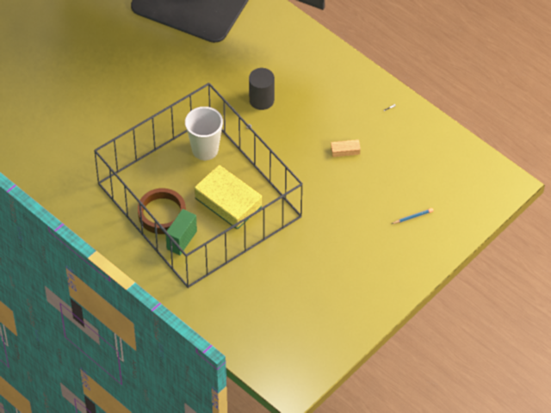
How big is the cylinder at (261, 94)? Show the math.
True size ≈ 8.7 cm
Edges: (261, 68), (261, 109)
Size in the image = 109 - 68 = 41 px
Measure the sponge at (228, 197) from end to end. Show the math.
True size ≈ 11.9 cm
Edges: (203, 179), (251, 214)
Size in the image = sqrt((251 - 203)^2 + (214 - 179)^2) = 59 px
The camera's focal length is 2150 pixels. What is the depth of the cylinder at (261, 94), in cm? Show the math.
Depth = focal length * true size / size in the image = 2150 * 8.7 / 41 = 456.2 cm
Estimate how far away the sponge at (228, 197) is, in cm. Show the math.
Depth = focal length * true size / size in the image = 2150 * 11.9 / 59 = 433.6 cm
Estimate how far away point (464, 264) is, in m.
4.19
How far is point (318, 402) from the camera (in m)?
4.01
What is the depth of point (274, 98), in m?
4.38
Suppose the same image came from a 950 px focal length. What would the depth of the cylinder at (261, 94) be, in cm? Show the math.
Depth = focal length * true size / size in the image = 950 * 8.7 / 41 = 201.6 cm
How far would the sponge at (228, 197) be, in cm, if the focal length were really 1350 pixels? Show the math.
Depth = focal length * true size / size in the image = 1350 * 11.9 / 59 = 272.3 cm
